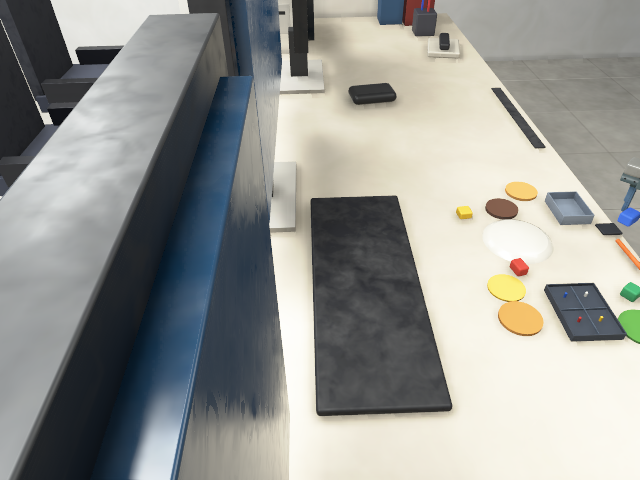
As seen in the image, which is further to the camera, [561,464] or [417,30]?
[417,30]

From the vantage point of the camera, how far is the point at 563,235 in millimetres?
1362

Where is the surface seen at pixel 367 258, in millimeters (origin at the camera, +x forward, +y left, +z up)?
(1271, -125, -49)

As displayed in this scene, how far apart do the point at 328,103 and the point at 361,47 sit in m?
0.698

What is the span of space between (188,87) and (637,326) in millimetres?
1192

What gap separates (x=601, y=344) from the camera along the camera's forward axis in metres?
1.076

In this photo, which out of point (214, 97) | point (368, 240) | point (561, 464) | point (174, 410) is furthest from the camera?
point (368, 240)

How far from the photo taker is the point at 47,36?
2663mm

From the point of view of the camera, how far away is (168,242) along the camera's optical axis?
219 mm

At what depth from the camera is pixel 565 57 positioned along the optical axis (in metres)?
4.402

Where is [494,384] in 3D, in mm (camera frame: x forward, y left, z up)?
(1004, -363, -301)

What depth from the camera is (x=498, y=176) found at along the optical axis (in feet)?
5.235

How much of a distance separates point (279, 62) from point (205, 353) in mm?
1506

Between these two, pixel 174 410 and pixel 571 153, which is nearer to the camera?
pixel 174 410

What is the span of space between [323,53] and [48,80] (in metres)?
1.451

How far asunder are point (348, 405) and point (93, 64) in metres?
2.829

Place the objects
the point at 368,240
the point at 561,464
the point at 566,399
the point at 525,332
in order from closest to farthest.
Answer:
the point at 561,464 < the point at 566,399 < the point at 525,332 < the point at 368,240

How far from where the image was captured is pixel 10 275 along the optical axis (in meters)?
0.154

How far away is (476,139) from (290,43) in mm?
926

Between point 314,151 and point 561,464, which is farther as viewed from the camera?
point 314,151

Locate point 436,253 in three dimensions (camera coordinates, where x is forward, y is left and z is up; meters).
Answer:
(1.314, -0.317, -0.037)

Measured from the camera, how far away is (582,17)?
13.713 feet

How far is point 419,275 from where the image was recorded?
1.251m
